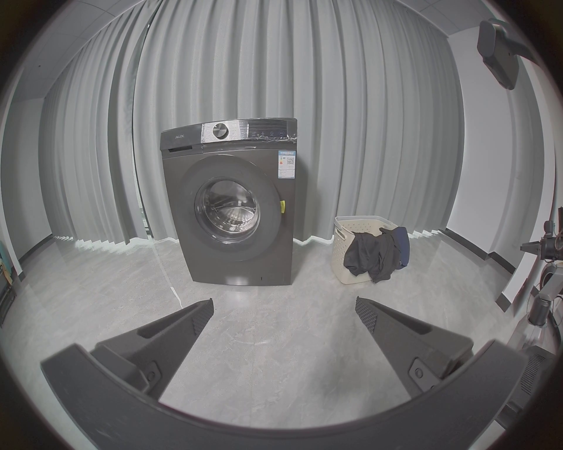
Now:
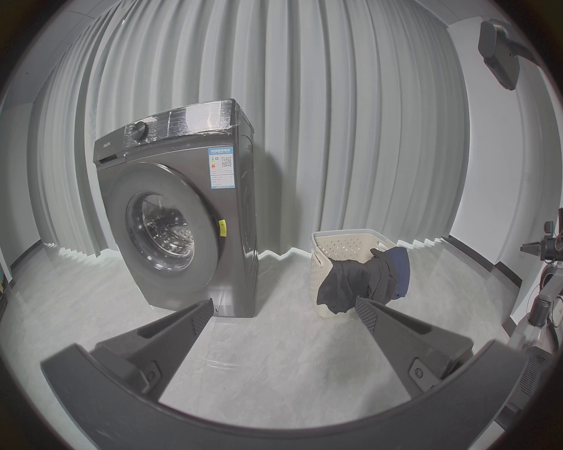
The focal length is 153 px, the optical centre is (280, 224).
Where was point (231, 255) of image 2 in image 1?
[284, 228]
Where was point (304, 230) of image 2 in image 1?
[322, 219]
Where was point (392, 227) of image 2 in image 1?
[396, 218]
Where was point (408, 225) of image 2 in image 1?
[408, 217]
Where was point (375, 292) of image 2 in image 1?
[384, 259]
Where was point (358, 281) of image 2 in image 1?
[373, 249]
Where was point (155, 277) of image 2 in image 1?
[212, 251]
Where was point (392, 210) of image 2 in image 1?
[395, 204]
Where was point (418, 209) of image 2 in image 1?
[418, 203]
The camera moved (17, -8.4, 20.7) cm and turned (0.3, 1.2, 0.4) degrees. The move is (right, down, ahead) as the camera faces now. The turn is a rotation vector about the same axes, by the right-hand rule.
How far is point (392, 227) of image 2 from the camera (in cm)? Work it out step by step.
In image 1: (396, 218)
Lens distortion: too large to triangulate
Estimated depth ≈ 117.3 cm
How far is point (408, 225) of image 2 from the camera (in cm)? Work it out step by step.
In image 1: (408, 217)
Lens distortion: too large to triangulate
Estimated depth ≈ 118.9 cm
